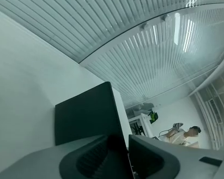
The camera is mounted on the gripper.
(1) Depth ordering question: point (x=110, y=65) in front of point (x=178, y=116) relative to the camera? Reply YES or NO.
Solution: YES.
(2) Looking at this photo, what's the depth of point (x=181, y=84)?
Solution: 43.6 inches.
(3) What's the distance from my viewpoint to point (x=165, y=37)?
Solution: 14.3 inches.
